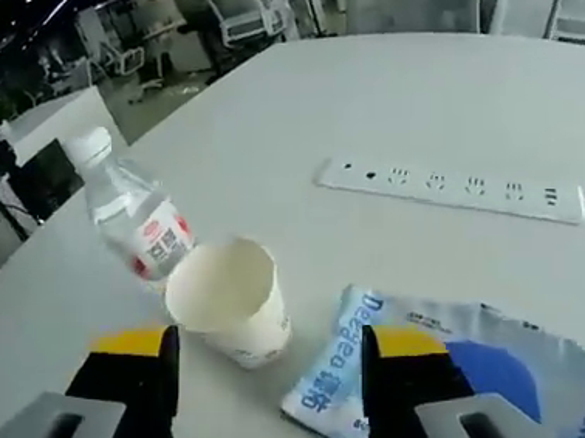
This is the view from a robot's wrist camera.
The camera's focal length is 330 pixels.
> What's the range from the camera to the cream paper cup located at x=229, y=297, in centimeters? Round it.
Around 21 centimeters
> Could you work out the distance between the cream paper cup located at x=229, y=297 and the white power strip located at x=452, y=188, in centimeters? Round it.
Around 25 centimeters
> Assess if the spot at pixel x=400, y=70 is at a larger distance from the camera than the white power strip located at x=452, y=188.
Yes
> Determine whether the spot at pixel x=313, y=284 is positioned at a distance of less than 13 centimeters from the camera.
No
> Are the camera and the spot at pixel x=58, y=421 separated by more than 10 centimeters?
No
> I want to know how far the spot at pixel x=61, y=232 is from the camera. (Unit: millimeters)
Around 451 millimeters
